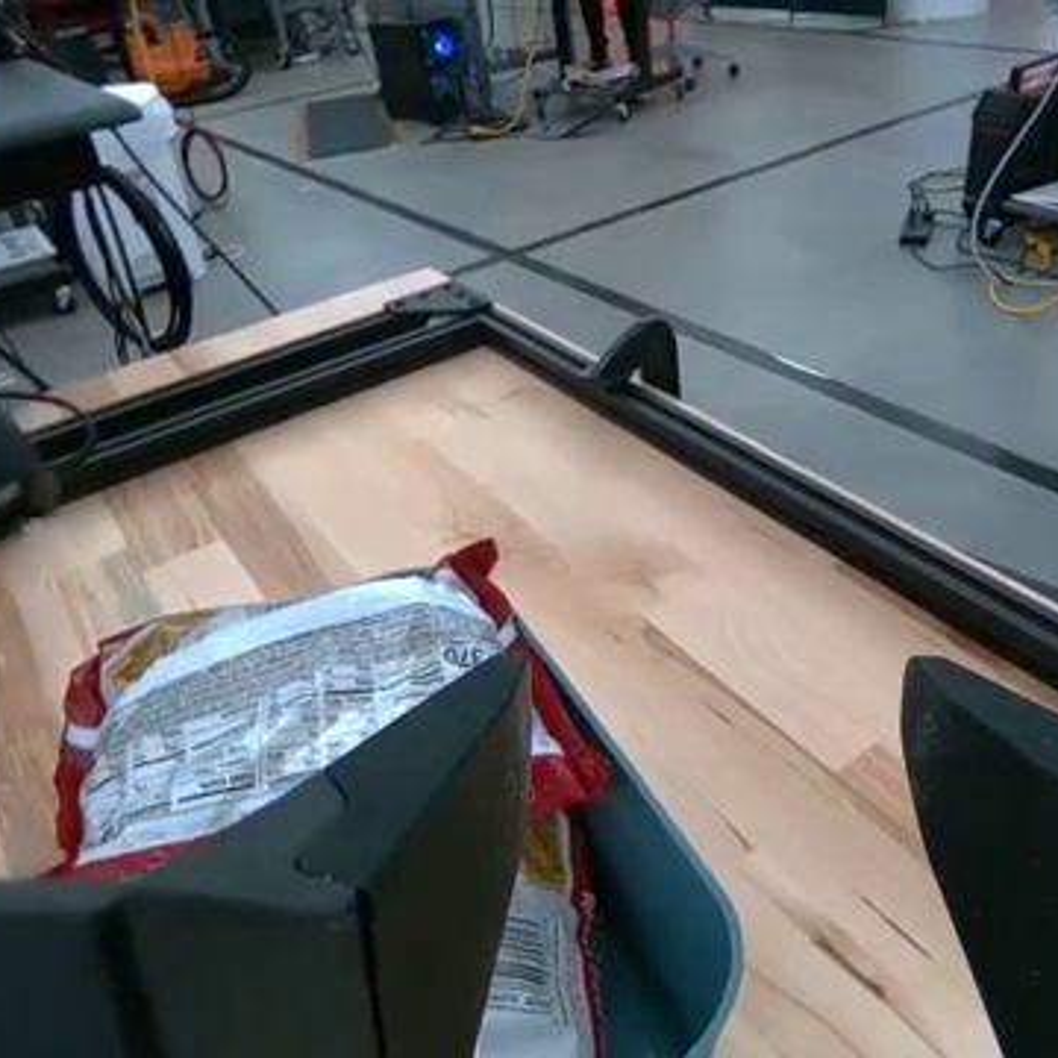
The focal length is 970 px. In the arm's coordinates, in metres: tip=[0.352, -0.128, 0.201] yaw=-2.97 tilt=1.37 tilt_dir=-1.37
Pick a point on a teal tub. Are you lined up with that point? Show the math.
Teal tub: pixel (633, 886)
Going straight down, the gripper lands: below the picture
Gap right in the picture: about -0.031 m
Gap up in the picture: about 0.098 m
Picture right, in the arm's axes = (cos(yaw), sin(yaw)) = (cos(-2.97), sin(-2.97)) = (-0.985, -0.171)
Picture up, in the arm's axes = (-sin(yaw), cos(yaw)) = (0.171, -0.985)
Move = gap right * picture right + gap up * picture up = -0.031 * (-0.985, -0.171) + 0.098 * (0.171, -0.985) = (0.047, -0.091) m
New position = tip + move = (0.352, -0.128) + (0.047, -0.091) = (0.399, -0.219) m
Length of the move = sqrt(0.047^2 + (-0.091)^2) = 0.102 m
Lined up (within 0.02 m)? 0.102 >= 0.02, so no
